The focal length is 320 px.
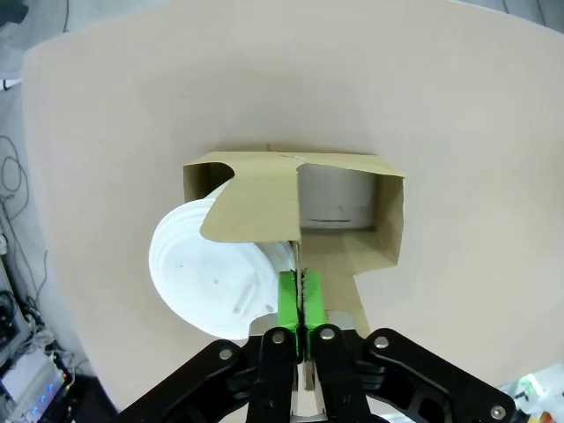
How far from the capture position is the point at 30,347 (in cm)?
148.3

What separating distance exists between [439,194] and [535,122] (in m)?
0.178

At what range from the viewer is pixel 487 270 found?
0.369 meters

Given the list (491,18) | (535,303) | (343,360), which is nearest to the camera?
(343,360)

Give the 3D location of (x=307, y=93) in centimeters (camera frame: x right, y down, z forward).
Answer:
(2.7, -12.6, 31.3)

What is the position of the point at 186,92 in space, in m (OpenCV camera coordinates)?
(-0.102, -0.132, 0.313)

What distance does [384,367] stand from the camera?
93 mm

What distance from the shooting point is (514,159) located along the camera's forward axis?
0.325 metres

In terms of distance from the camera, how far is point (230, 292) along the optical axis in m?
0.178

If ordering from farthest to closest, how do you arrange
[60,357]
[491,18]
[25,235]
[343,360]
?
[60,357], [25,235], [491,18], [343,360]

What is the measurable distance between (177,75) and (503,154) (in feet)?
1.290

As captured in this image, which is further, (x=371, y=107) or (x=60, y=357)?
(x=60, y=357)

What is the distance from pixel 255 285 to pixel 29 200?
68.84 inches

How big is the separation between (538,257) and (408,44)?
0.356 m

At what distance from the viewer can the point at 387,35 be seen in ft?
0.954

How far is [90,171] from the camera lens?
338mm

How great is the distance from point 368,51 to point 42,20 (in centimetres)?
166.9

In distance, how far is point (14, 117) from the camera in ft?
3.896

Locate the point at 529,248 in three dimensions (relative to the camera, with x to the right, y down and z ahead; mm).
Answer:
(355, 47, 360)

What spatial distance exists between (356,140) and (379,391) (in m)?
0.273

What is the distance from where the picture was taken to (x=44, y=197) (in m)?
0.348

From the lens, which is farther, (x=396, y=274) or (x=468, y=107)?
(x=396, y=274)

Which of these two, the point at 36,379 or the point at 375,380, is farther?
the point at 36,379
